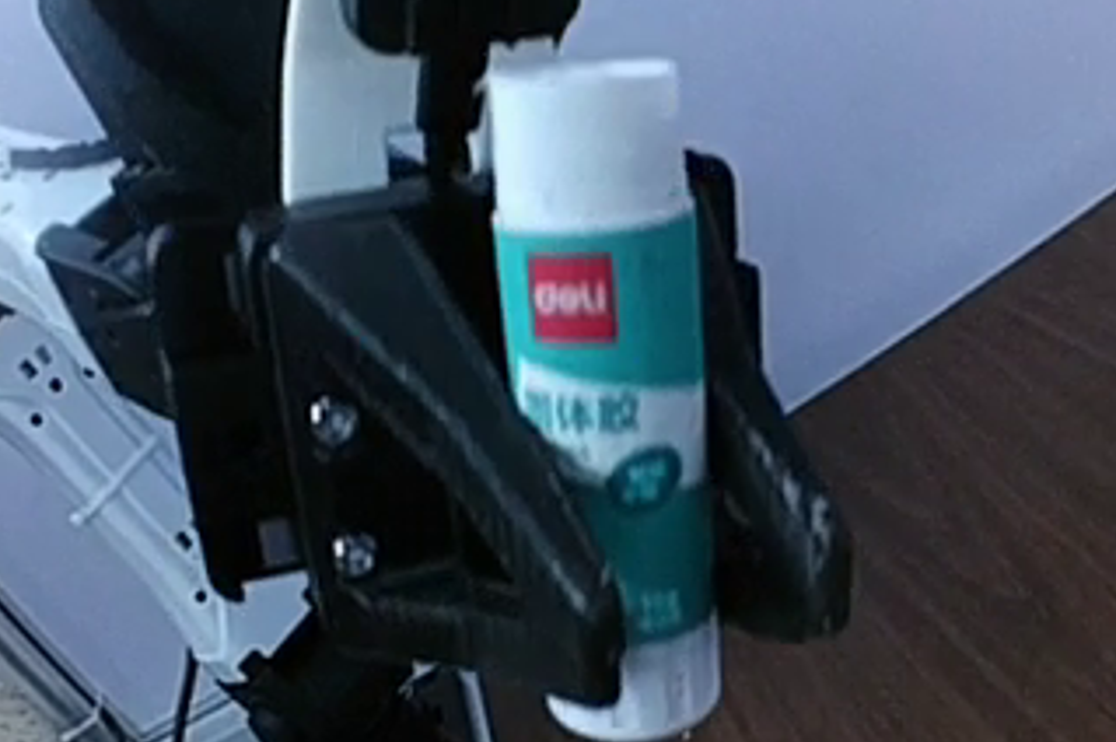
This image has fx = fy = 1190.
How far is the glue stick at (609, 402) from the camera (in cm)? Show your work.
Real span ≈ 2.1 cm
Endpoints: (521, 409), (706, 396)
Apparent span = √((706 - 521)² + (409 - 396)²) = 185 px
Distance = focal length × real span / apparent span = 1190 × 2.1 / 185 = 13.5 cm
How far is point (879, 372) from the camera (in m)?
0.74
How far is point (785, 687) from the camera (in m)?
0.55
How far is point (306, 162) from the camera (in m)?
0.19
